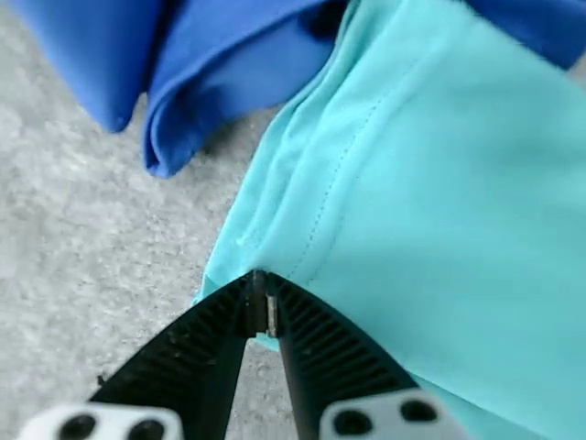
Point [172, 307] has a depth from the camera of 0.15 m.
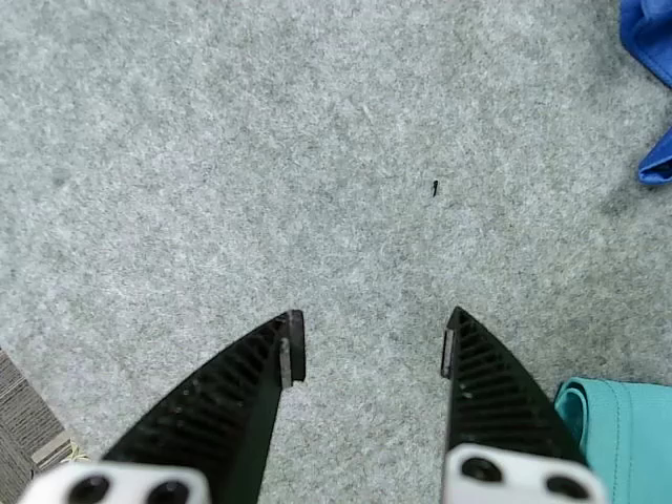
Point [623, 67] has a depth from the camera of 0.21 m.
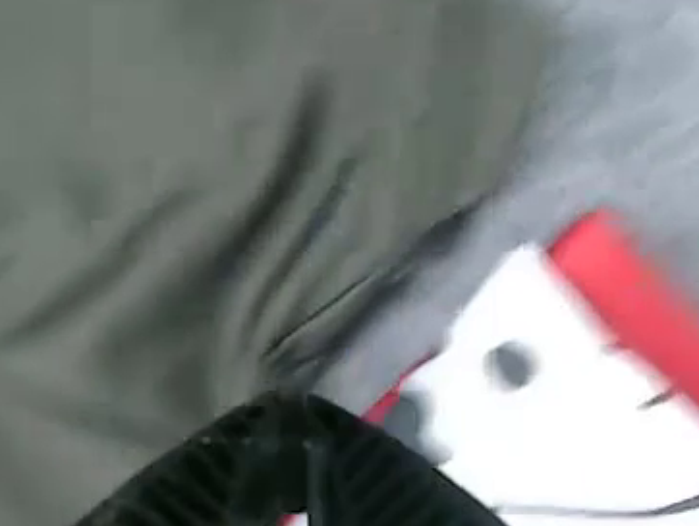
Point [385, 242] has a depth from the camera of 0.19 m.
